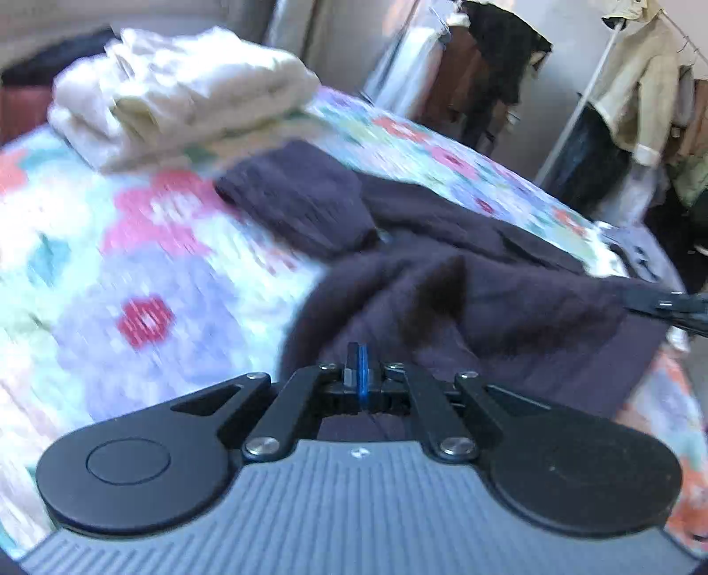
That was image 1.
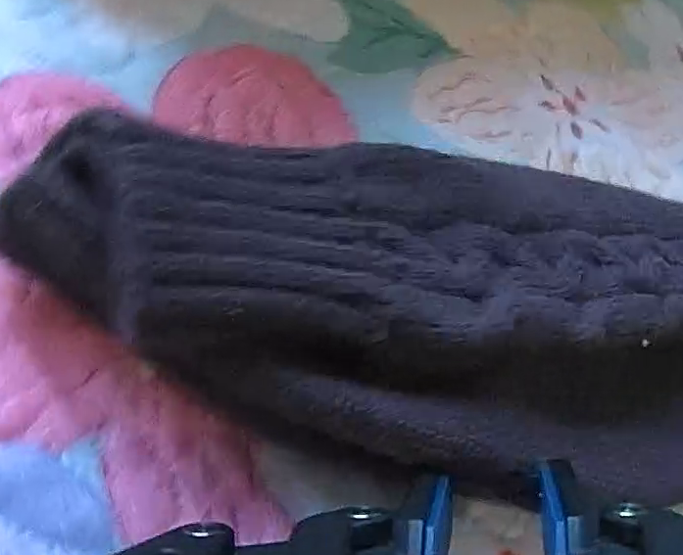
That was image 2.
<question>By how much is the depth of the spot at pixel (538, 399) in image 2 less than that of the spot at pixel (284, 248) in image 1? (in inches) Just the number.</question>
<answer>3.6</answer>
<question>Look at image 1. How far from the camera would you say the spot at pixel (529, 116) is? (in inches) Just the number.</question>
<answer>49.4</answer>
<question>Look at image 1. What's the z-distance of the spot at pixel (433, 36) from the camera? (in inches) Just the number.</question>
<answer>34.3</answer>
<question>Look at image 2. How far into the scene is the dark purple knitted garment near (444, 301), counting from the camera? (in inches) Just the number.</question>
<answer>6.6</answer>
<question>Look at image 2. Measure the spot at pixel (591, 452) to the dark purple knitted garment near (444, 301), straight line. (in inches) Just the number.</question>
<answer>2.2</answer>
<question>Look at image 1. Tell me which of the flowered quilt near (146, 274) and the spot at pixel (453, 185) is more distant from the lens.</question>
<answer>spot at pixel (453, 185)</answer>
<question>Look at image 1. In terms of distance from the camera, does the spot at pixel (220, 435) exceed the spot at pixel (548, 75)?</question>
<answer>no</answer>
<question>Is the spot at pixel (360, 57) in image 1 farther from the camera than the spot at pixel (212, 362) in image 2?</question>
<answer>yes</answer>
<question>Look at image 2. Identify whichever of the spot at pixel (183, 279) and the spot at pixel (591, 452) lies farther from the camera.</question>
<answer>spot at pixel (591, 452)</answer>
